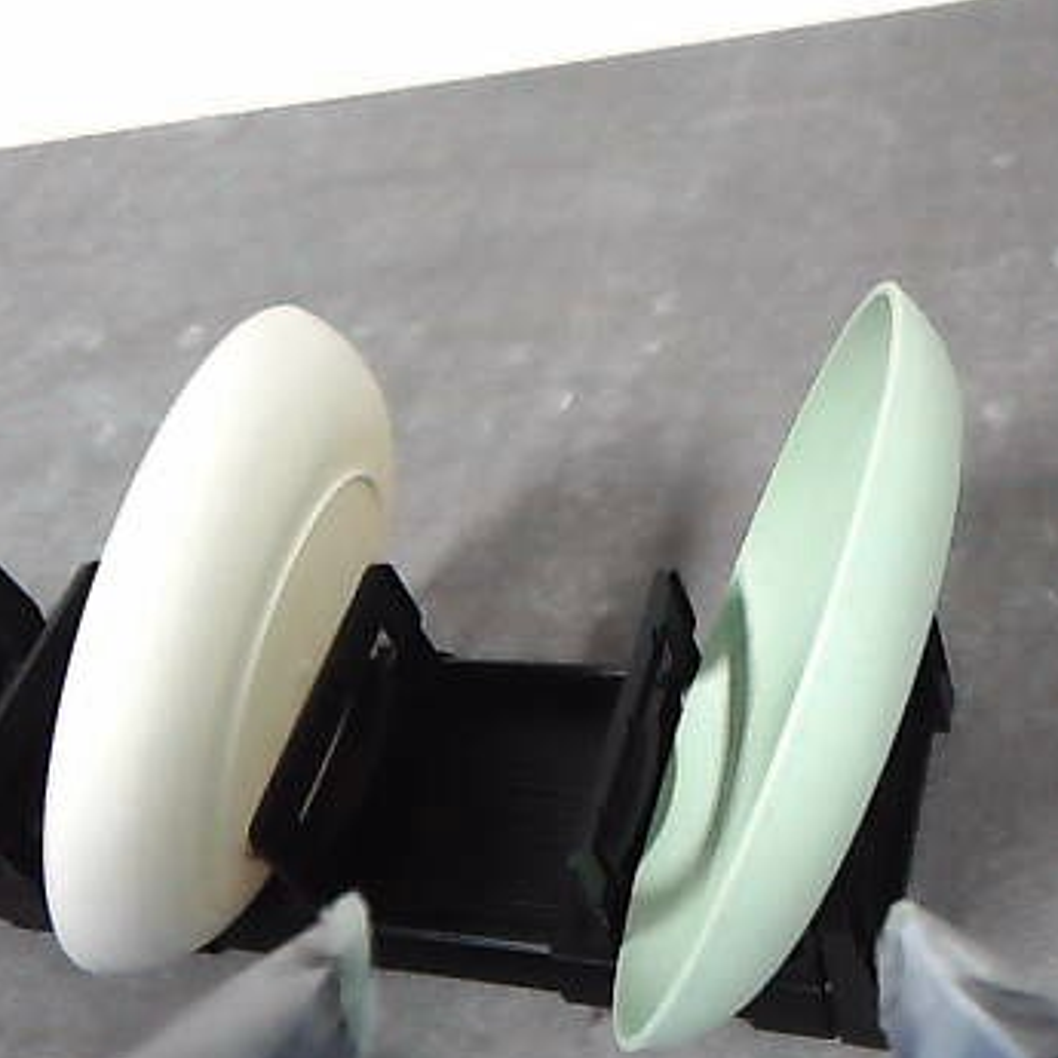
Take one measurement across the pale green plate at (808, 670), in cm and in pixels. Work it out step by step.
Physical size ≈ 16.3 cm
Edges: (670, 1043), (931, 325)
Apparent size = √((931 - 670)² + (1043 - 325)²) = 764 px
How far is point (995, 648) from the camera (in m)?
0.446
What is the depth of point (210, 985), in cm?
46.2
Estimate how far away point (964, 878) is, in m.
0.403
